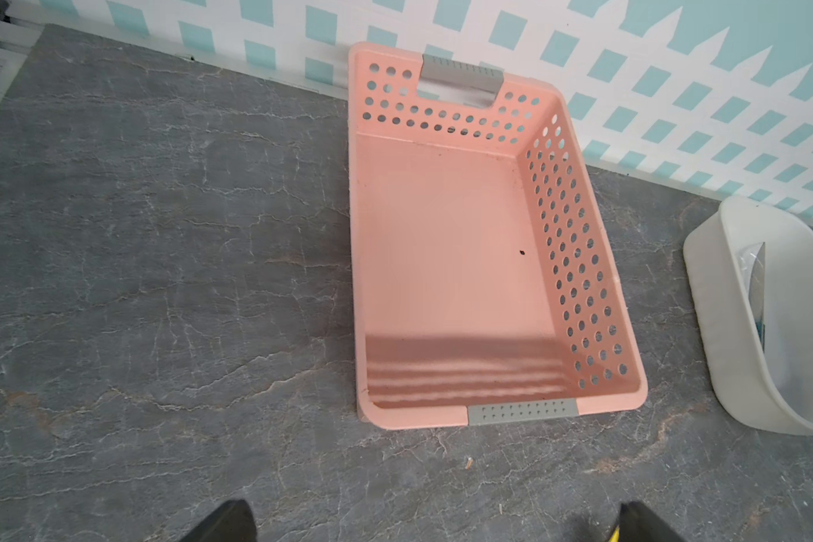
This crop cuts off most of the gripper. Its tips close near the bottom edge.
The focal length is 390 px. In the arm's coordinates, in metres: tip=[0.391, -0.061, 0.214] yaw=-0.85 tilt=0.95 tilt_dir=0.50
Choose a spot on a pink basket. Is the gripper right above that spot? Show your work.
Pink basket: pixel (496, 333)
Spot straight below the gripper: (343, 514)
Offset right in the image ≈ 0.126 m
Offset up in the image ≈ 0.137 m
Image right, in the arm's axes = (cos(yaw), sin(yaw)) = (cos(-0.85), sin(-0.85)) = (0.660, -0.751)
Image up, in the arm's axes = (-sin(yaw), cos(yaw)) = (0.751, 0.660)
Move = offset right · image right + offset up · image up = 0.126 · (0.660, -0.751) + 0.137 · (0.751, 0.660) = (0.186, -0.004) m
New position = tip + move = (0.391, -0.061) + (0.186, -0.004) = (0.577, -0.065) m
Distance to move = √(0.186² + (-0.004)²) = 0.186 m
Lined up (within 0.02 m)? 0.186 ≥ 0.02, so no
